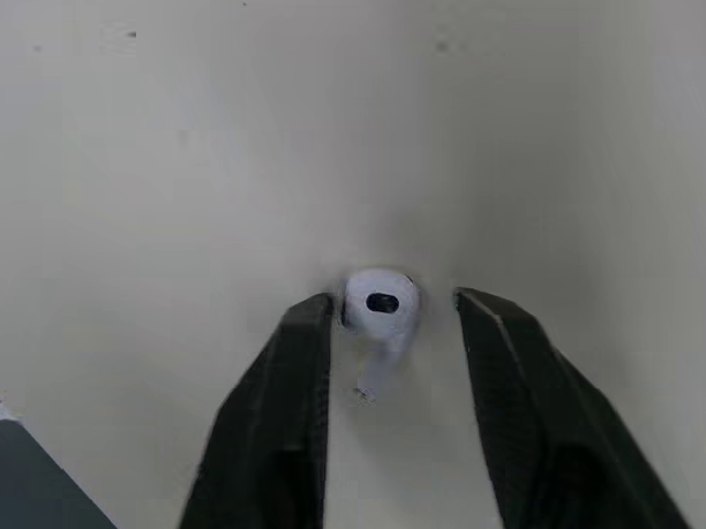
Depth to the point at (315, 262), please. Use m.
=> 0.100m
Along the viewing direction, how far away is the point at (378, 267) (m)?
=> 0.097m
Estimate the distance from the camera to the point at (588, 258). Use m.
=> 0.093m
What's the camera's distance to the point at (418, 257) (m)?
=> 0.097m
From where this photo was taken, how far away is the point at (300, 182) (m)?
=> 0.094m
What distance is the point at (501, 322) from the camera at (m)?
=> 0.076m
Can you estimate how far the point at (315, 262) is from the point at (378, 267) (m)?
=> 0.014m
